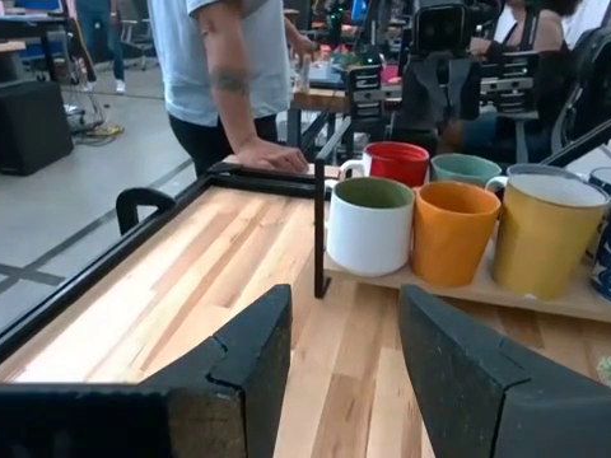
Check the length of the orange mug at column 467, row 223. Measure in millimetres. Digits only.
122
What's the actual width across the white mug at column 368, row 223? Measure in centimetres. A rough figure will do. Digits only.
10
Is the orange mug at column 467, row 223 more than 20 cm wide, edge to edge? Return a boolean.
False
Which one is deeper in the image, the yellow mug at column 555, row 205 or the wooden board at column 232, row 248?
wooden board
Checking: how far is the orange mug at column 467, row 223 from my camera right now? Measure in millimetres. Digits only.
417
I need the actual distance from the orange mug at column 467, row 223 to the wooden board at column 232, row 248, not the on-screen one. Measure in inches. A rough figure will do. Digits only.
14
